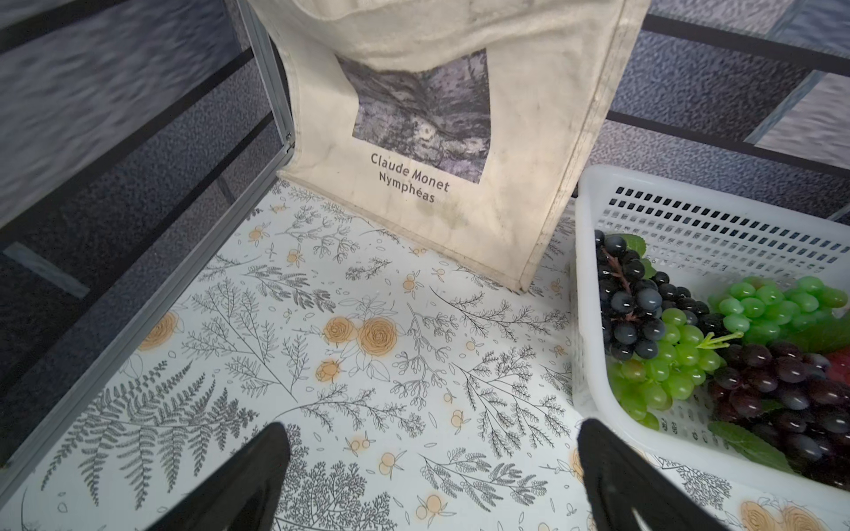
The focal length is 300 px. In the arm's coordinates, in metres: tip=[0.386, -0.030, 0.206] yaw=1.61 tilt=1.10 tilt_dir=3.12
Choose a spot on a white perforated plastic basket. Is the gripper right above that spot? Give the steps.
White perforated plastic basket: pixel (715, 236)
Going straight down, the gripper lands at: (403, 472)
Offset right in the image ≈ 0.336 m
Offset up in the image ≈ 0.205 m
Image right, in the arm's axes = (cos(yaw), sin(yaw)) = (cos(1.61), sin(1.61)) = (-0.039, 0.999)
Image up, in the arm's axes = (-sin(yaw), cos(yaw)) = (-0.999, -0.039)
Move = offset right × image right + offset up × image up = 0.336 × (-0.039, 0.999) + 0.205 × (-0.999, -0.039) = (-0.218, 0.328) m
New position = tip + move = (0.386, -0.030) + (-0.218, 0.328) = (0.168, 0.298) m
Length of the move = √((-0.218)² + 0.328²) = 0.394 m
Lined up (within 0.02 m)? 0.394 ≥ 0.02, so no
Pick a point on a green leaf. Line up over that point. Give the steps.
Green leaf: pixel (745, 441)
Going straight down, the gripper lands at: (403, 472)
Offset right in the image ≈ 0.283 m
Offset up in the image ≈ 0.019 m
Image right, in the arm's axes = (cos(yaw), sin(yaw)) = (cos(1.61), sin(1.61)) = (-0.039, 0.999)
Image up, in the arm's axes = (-sin(yaw), cos(yaw)) = (-0.999, -0.039)
Move = offset right × image right + offset up × image up = 0.283 × (-0.039, 0.999) + 0.019 × (-0.999, -0.039) = (-0.030, 0.282) m
New position = tip + move = (0.386, -0.030) + (-0.030, 0.282) = (0.356, 0.252) m
Length of the move = √((-0.030)² + 0.282²) = 0.284 m
Lined up to begin with (within 0.02 m)? 0.284 ≥ 0.02, so no
